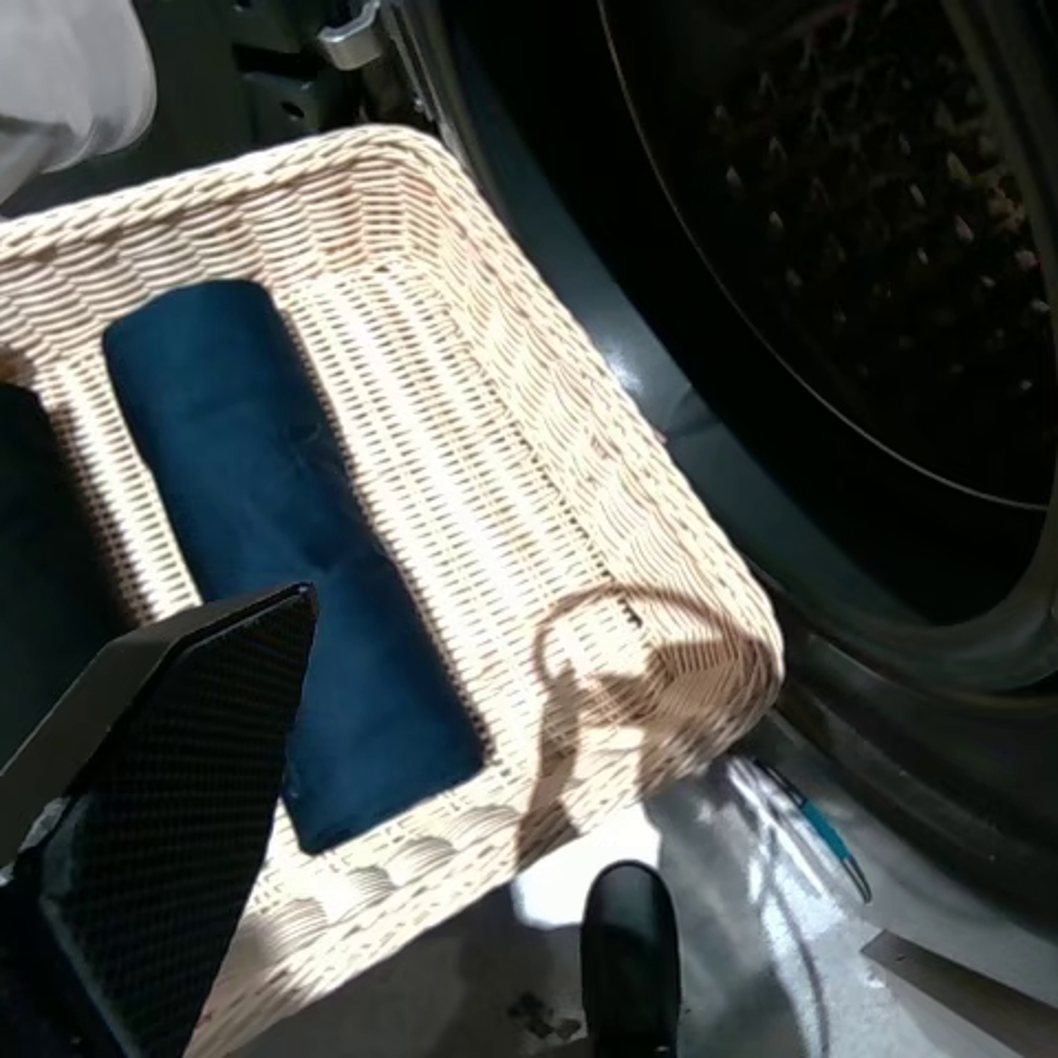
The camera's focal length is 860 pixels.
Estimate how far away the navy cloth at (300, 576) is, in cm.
37.2
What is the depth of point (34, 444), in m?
0.357
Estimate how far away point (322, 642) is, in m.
0.341
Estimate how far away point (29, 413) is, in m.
0.361
